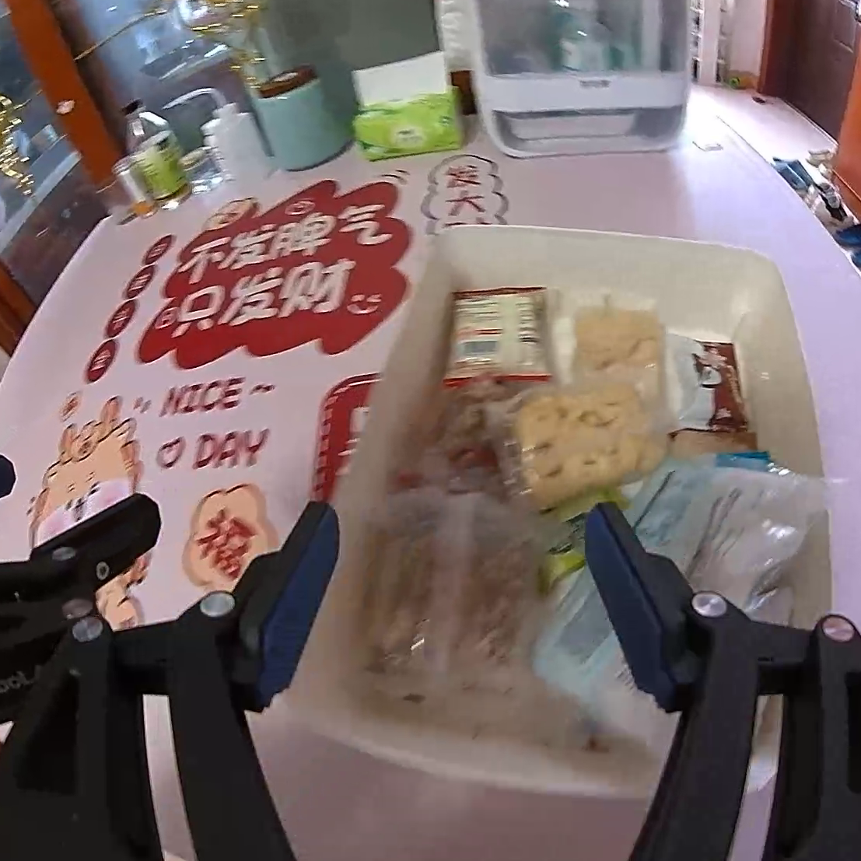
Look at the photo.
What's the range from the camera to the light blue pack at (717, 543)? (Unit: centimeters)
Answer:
~17.1 centimeters
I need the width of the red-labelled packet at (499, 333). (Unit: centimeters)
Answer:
~6.9 centimeters
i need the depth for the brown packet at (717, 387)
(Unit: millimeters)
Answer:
~294 millimeters
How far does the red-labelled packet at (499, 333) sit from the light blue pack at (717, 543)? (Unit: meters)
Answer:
~0.204 meters
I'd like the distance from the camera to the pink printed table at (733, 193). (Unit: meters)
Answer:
~0.445 meters
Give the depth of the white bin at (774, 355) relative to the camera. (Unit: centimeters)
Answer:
~25.9 centimeters
